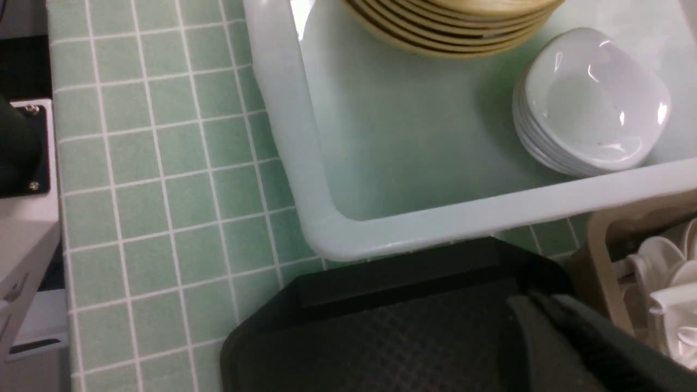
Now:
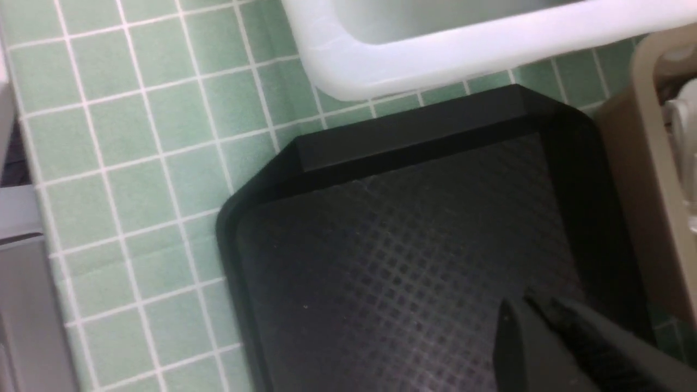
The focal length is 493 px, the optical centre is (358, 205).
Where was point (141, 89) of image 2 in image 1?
[170, 231]
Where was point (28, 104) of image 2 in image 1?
[73, 241]
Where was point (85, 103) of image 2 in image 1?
[120, 241]
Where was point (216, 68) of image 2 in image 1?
[236, 214]
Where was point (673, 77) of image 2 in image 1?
[636, 232]
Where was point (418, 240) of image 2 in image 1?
[404, 373]
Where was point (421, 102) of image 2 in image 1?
[410, 250]
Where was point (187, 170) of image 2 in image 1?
[201, 301]
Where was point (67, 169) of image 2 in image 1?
[98, 297]
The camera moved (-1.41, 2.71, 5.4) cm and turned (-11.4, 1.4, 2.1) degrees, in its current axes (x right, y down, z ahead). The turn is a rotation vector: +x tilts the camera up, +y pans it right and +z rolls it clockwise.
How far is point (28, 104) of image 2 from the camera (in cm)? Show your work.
In image 1: (73, 241)
Lens distortion: small
Corrected for the turn = (73, 241) rotated by (11.4, -1.4, -2.1) degrees = (55, 153)
Disparity in y = 153 - 104 = 49 px
Pixels from centre = 153 - 205 = -52 px
Depth = (focal length * move down - pixels from centre * move ahead) / disparity = (493 * 2.71 - (-52) * 5.4) / 49 = (1336.03 - (-280.8)) / 49 = 1616.83 / 49 = 33.0 cm
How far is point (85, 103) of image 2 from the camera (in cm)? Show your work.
In image 1: (120, 241)
Lens distortion: small
Corrected for the turn = (120, 241) rotated by (11.4, -1.4, -2.1) degrees = (104, 151)
Disparity in y = 151 - 103 = 48 px
Pixels from centre = 151 - 205 = -54 px
Depth = (focal length * move down - pixels from centre * move ahead) / disparity = (493 * 2.71 - (-54) * 5.4) / 48 = (1336.03 - (-291.6)) / 48 = 1627.63 / 48 = 33.9 cm
